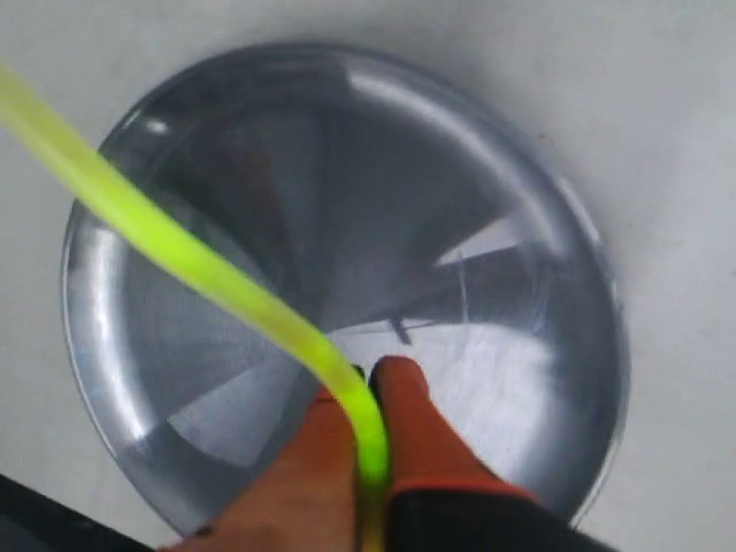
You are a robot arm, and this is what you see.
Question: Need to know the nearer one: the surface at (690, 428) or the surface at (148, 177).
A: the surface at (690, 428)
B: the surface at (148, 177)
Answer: A

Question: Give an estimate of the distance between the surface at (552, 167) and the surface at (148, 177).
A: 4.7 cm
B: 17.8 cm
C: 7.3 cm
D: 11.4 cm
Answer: B

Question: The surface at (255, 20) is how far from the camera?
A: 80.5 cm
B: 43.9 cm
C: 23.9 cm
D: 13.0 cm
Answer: C

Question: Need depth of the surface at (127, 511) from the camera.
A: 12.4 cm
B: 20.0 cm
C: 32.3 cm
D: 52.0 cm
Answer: C

